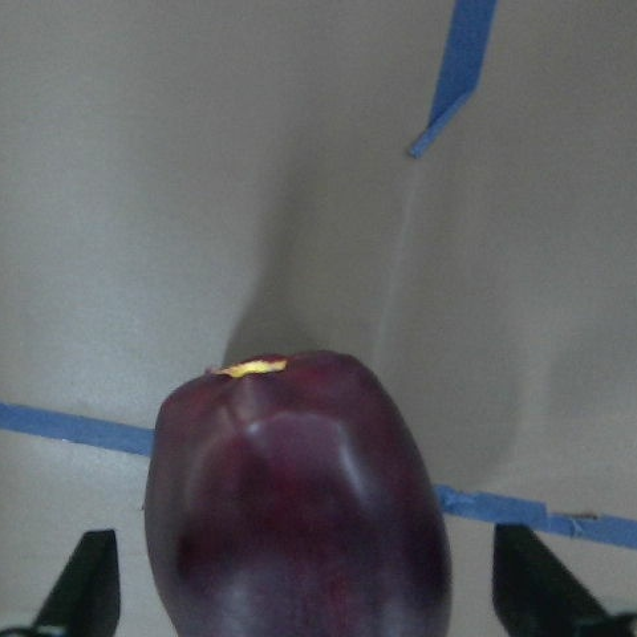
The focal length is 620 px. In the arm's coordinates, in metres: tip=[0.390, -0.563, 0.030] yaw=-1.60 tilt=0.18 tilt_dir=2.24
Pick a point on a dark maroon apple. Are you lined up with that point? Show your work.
Dark maroon apple: at (293, 518)
Going straight down, the gripper lands at: (301, 540)
Offset right in the picture ≈ 0.000 m
Offset up in the picture ≈ 0.025 m
Picture right, in the arm's axes = (cos(yaw), sin(yaw)) = (cos(-1.60), sin(-1.60)) = (-0.029, -1.000)
Picture up, in the arm's axes = (-sin(yaw), cos(yaw)) = (1.000, -0.029)
Move = offset right × picture right + offset up × picture up = 0.000 × (-0.029, -1.000) + 0.025 × (1.000, -0.029) = (0.025, -0.001) m
Goal = tip + move = (0.390, -0.563) + (0.025, -0.001) = (0.415, -0.564) m
Length of the move = √(0.025² + (-0.001)²) = 0.025 m
Lined up (within 0.02 m)? 0.025 ≥ 0.02, so no
